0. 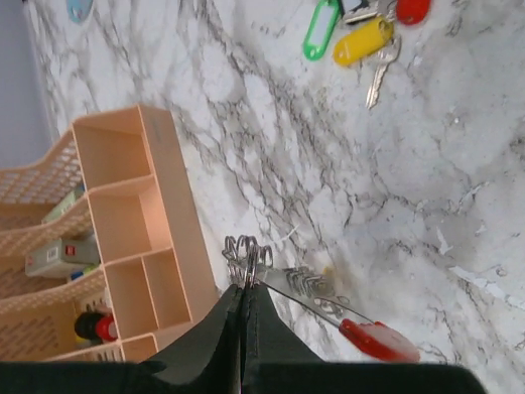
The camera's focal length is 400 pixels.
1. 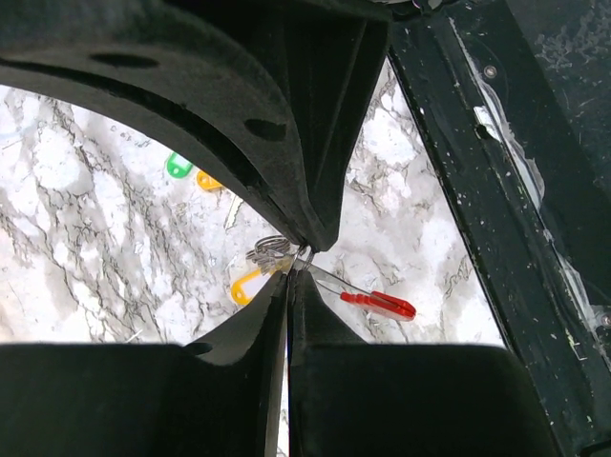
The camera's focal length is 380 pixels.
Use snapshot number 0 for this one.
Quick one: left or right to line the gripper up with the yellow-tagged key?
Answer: Right
